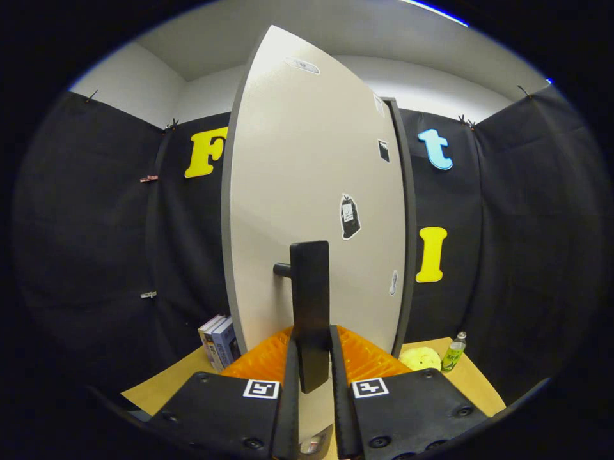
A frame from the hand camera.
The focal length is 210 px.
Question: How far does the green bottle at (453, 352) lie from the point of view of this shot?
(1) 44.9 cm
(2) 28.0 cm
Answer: (1) 44.9 cm

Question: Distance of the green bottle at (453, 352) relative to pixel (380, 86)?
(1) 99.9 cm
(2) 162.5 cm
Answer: (2) 162.5 cm

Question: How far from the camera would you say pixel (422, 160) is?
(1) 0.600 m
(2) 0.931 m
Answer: (2) 0.931 m

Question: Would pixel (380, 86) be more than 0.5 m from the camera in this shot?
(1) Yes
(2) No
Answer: (1) Yes

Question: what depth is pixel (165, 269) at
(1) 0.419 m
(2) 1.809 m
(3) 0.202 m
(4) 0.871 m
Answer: (4) 0.871 m

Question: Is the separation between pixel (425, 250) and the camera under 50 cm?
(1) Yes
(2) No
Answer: (2) No

